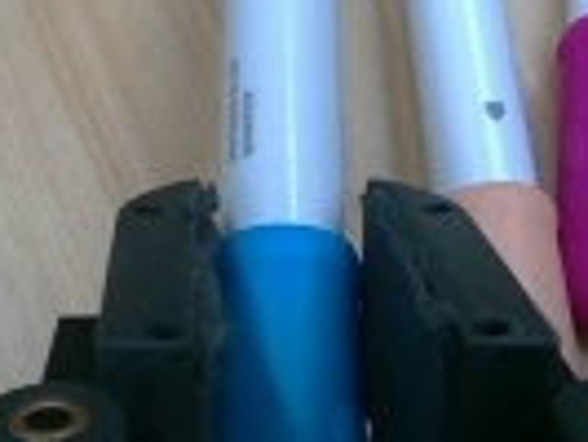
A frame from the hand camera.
pixel (81, 112) depth (from camera): 0.144 m.
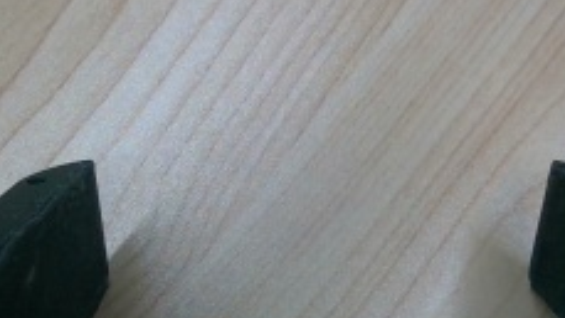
pixel (176, 195) depth (from camera): 0.107 m.
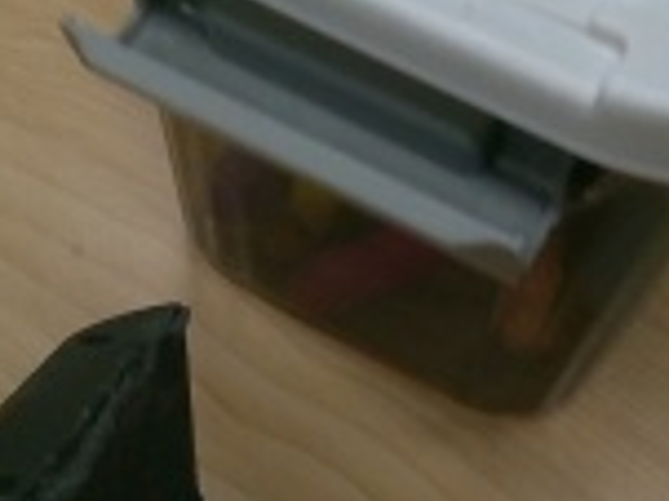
pixel (449, 113) depth (from camera): 0.163 m.
